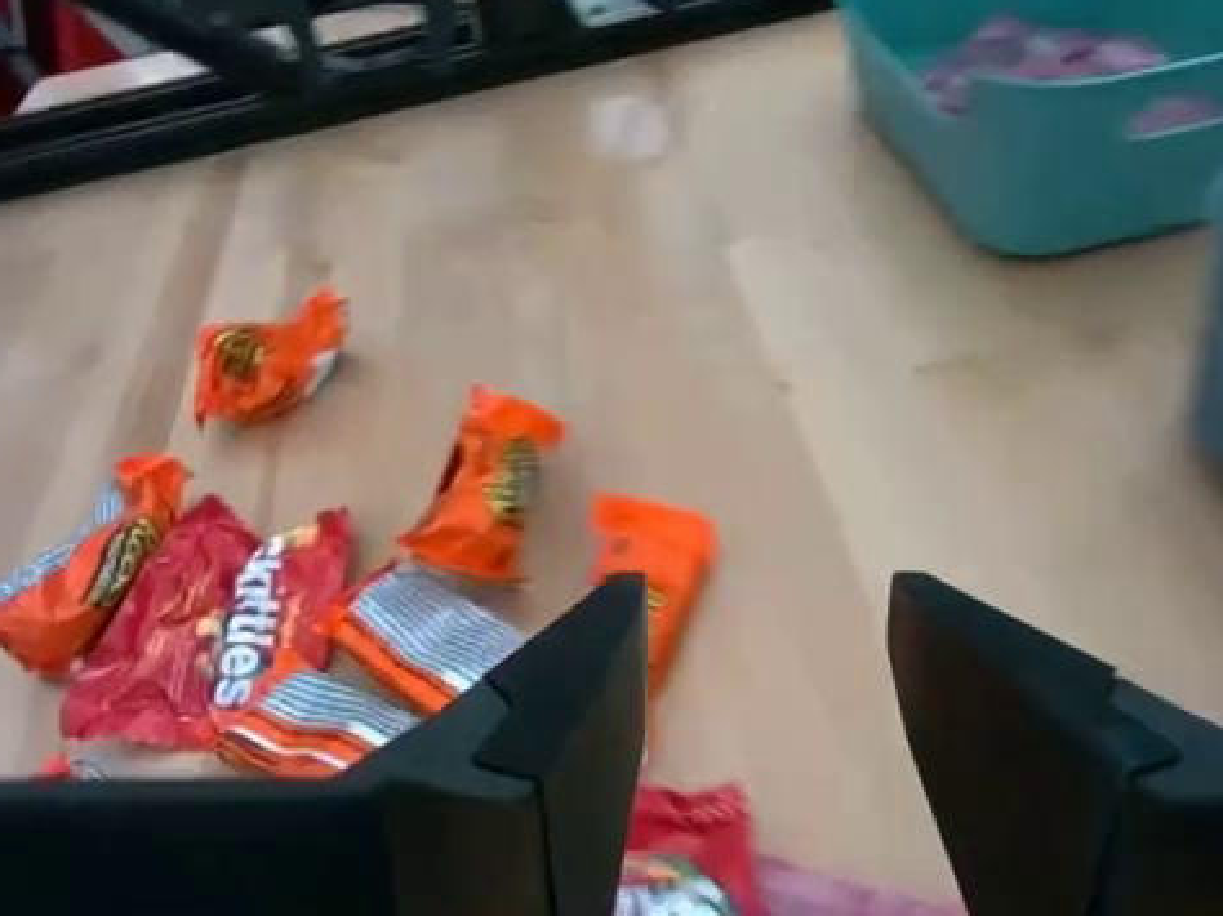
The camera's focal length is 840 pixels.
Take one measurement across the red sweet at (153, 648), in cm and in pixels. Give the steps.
Real size ≈ 7.3 cm
Edge pixels: (133, 741), (184, 514)
Apparent size = √((184 - 133)² + (741 - 514)²) = 233 px
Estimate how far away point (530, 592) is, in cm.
25.8
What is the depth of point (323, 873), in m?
0.036
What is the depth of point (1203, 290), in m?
0.308
